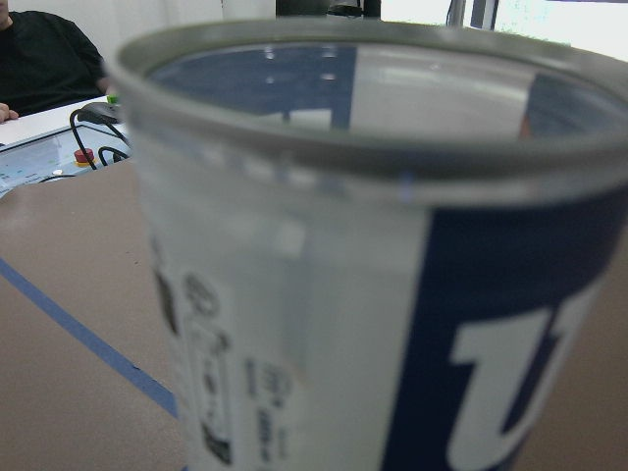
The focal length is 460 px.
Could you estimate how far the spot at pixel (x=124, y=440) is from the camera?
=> about 24.9 centimeters
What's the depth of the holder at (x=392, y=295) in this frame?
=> about 9.5 centimeters
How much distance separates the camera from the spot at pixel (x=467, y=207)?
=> about 10.4 centimeters
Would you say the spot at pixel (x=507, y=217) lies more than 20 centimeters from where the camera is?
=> no
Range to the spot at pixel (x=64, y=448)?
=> about 24.5 centimeters
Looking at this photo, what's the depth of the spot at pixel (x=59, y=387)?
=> about 28.0 centimeters
